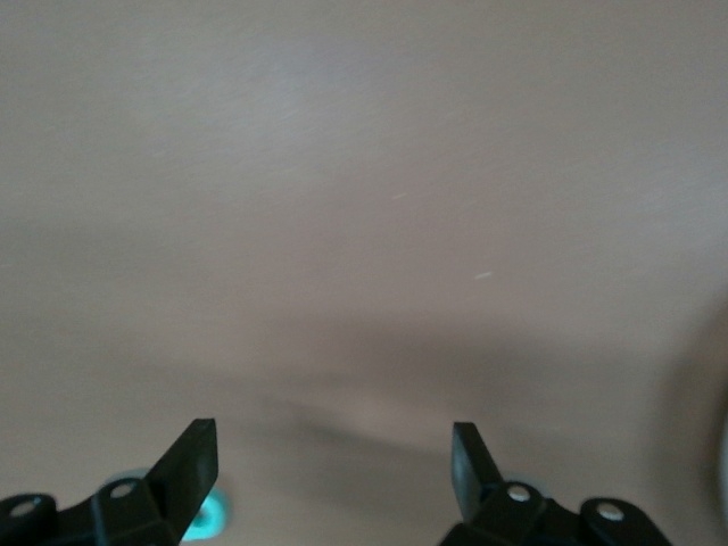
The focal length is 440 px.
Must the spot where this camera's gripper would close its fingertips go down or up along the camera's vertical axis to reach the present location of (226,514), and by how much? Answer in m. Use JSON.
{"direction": "down", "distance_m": 0.063}

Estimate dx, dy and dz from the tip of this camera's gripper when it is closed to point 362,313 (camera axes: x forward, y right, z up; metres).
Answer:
(0.046, 0.009, 0.041)

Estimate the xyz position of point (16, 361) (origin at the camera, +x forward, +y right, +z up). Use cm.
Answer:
(21.8, -17.6, -4.3)

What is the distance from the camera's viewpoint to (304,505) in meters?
0.22

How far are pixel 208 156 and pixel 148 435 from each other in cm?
14.2

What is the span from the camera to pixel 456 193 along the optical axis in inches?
8.00

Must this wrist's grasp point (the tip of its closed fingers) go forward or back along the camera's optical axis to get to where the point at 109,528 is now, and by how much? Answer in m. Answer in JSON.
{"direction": "back", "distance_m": 0.069}

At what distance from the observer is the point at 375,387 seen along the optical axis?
8.40 inches

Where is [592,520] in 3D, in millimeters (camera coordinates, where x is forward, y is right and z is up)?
(97, 50, -55)

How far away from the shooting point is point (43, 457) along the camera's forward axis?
8.78 inches

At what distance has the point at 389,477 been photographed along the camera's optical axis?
0.22 meters

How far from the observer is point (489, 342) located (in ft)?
0.69

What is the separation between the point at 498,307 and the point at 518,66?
110 millimetres

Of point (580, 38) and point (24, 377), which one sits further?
point (24, 377)

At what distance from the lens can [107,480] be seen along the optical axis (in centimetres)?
22.3

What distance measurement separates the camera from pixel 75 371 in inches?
8.58

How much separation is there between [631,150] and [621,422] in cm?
12.8

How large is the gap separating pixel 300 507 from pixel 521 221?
17.8 centimetres

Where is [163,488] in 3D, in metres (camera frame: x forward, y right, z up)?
(0.114, -0.053, -0.056)

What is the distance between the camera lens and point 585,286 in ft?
0.67

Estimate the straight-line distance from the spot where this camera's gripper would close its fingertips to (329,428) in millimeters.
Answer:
55

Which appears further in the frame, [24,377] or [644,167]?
[24,377]

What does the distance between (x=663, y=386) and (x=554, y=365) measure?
5.3 cm

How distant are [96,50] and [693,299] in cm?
30.1
